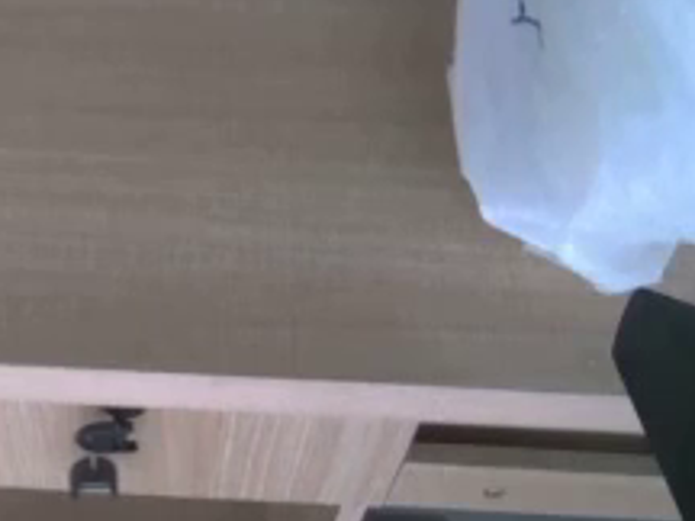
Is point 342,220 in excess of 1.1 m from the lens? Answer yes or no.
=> No.
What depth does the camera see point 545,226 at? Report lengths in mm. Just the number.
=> 474
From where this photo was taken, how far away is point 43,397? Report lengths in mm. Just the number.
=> 454
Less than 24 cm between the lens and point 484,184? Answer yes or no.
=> No.
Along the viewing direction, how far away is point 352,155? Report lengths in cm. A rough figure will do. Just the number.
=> 56
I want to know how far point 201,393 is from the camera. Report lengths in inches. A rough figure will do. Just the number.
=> 18
